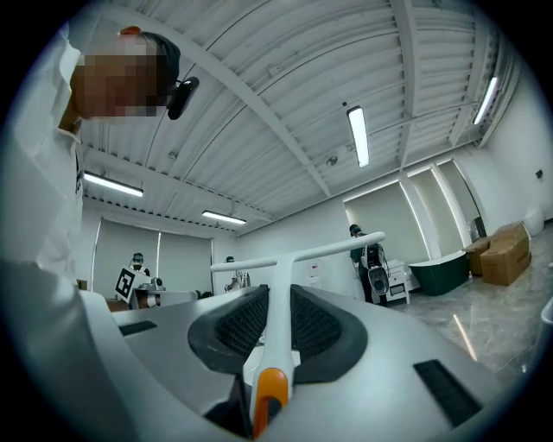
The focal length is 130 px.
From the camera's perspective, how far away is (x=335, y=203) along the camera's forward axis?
129.55 inches

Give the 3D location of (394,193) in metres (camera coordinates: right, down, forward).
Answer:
(2.796, -0.693, 2.521)

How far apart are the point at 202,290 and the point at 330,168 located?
498.7 centimetres

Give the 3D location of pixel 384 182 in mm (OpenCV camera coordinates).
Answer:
(2618, -994, 2669)

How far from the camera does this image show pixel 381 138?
176.0cm

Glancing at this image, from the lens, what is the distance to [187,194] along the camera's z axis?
85.07 inches

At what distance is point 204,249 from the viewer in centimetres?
408.8

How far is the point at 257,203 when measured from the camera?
11.159ft

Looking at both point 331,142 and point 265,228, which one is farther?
point 265,228

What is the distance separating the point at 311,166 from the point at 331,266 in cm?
235.4

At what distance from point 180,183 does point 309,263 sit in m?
3.282

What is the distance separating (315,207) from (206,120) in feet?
10.350

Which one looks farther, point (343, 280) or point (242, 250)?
point (242, 250)

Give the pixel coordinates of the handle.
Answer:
[278, 319]

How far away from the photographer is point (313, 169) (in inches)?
86.86

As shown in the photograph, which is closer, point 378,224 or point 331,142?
point 331,142

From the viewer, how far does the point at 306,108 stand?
1.315 meters

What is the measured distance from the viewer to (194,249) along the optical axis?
3.827 m
